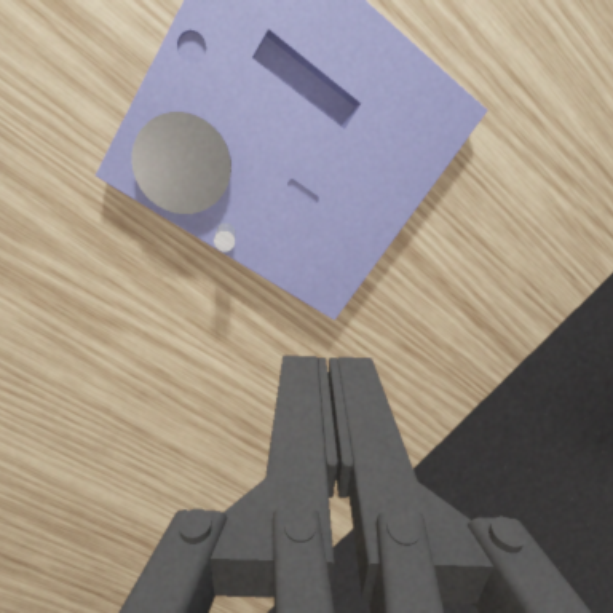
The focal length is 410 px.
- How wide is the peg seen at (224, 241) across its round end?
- 1.1 centimeters
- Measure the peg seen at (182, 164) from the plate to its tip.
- 1.3 centimeters
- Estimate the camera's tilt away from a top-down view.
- 22 deg
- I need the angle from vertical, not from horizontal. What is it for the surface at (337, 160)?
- 90 deg
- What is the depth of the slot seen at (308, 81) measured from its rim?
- 1.6 centimeters
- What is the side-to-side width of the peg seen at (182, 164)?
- 5.3 centimeters
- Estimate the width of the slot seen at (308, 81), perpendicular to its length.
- 1.6 centimeters
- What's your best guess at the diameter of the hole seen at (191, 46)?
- 1.5 centimeters
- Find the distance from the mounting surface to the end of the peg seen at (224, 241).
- 2.7 centimeters
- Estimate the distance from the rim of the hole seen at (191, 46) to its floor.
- 0.5 centimeters
